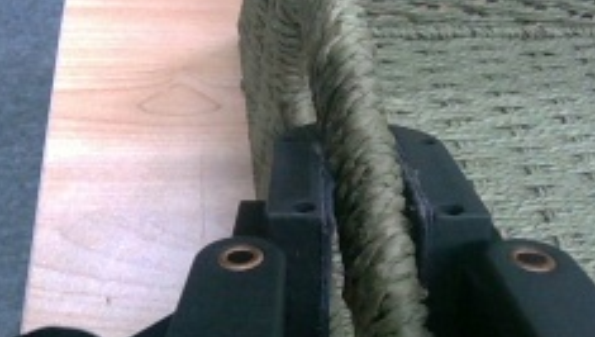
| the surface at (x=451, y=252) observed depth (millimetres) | 78 |
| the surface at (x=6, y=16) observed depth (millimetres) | 957 |
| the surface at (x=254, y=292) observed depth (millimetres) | 67 |
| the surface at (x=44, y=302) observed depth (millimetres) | 175 |
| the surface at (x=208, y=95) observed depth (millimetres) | 222 |
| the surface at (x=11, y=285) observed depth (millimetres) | 745 |
